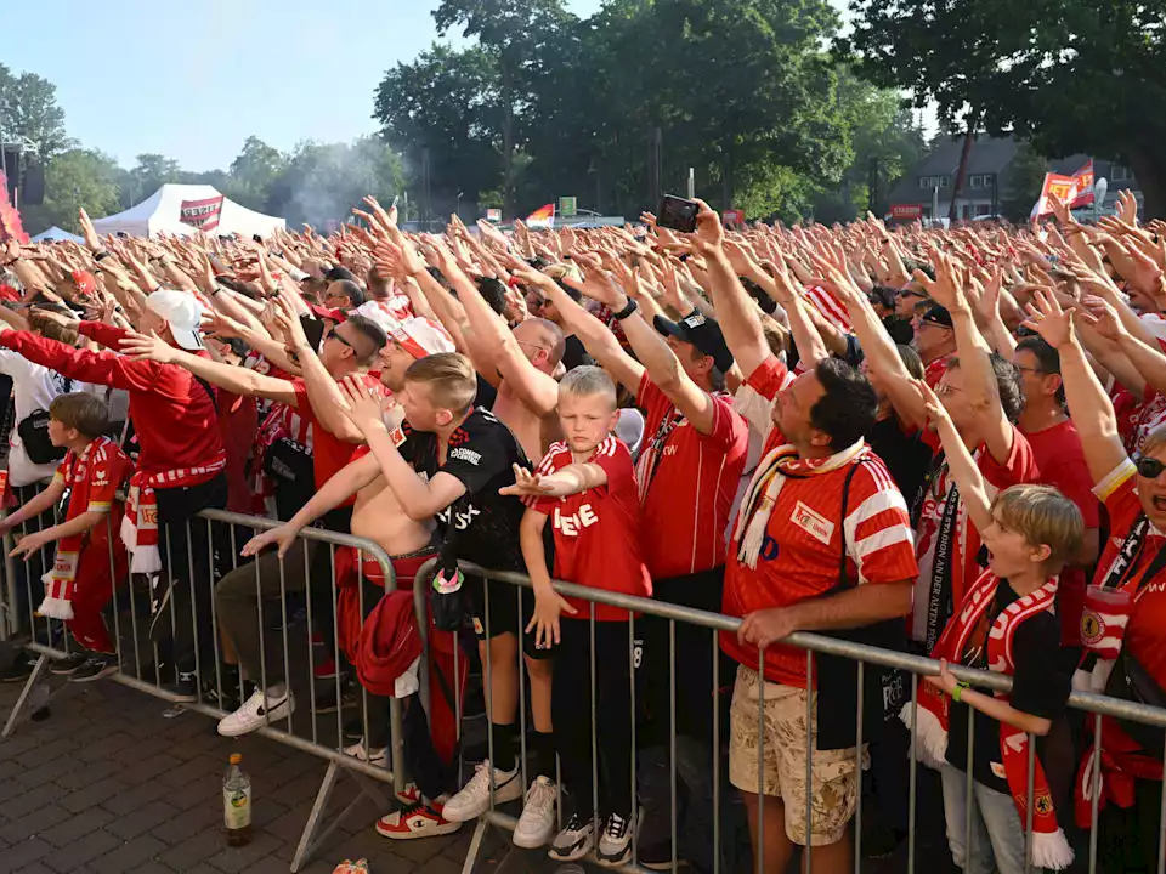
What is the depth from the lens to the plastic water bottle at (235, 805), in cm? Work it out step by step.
Edges: (235, 753), (239, 845)
Real span across the line of sight ≈ 39.2 cm
Span in the image = sqrt((239 - 235)^2 + (845 - 753)^2) = 92 px
Focal length ≈ 1190 px
Distance = focal length * real span / span in the image = 1190 * 39.2 / 92 = 507.0 cm
